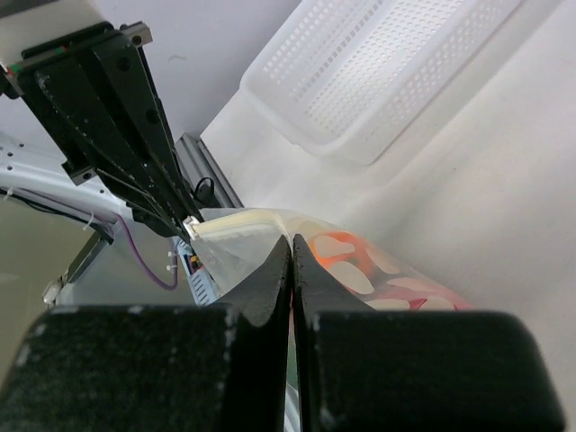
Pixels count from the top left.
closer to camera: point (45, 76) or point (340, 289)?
Point (340, 289).
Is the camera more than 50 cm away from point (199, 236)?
Nope.
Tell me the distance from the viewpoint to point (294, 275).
11.2 cm.
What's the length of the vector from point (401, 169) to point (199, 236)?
29.4 cm.
